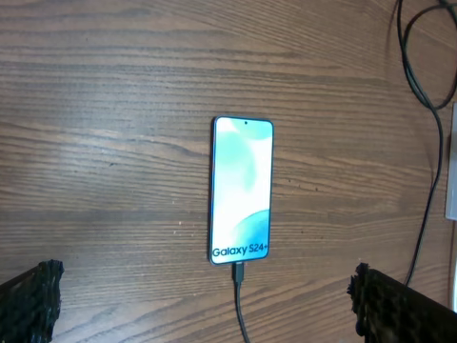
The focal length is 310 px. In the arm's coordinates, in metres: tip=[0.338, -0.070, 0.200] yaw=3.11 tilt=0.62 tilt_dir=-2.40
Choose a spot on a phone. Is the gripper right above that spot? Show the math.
Phone: pixel (240, 189)
Going straight down, the gripper lands at: (104, 200)
Gap right in the image ≈ 0.141 m
Gap up in the image ≈ 0.006 m
Image right, in the arm's axes = (cos(yaw), sin(yaw)) = (cos(3.11), sin(3.11)) = (-1.000, 0.032)
Image up, in the arm's axes = (-sin(yaw), cos(yaw)) = (-0.032, -1.000)
Move = gap right · image right + gap up · image up = 0.141 · (-1.000, 0.032) + 0.006 · (-0.032, -1.000) = (-0.141, -0.001) m
Goal = tip + move = (0.338, -0.070) + (-0.141, -0.001) = (0.197, -0.071) m
Length of the move = √((-0.141)² + (-0.001)²) = 0.141 m
Lined up (within 0.02 m)? 0.141 ≥ 0.02, so no
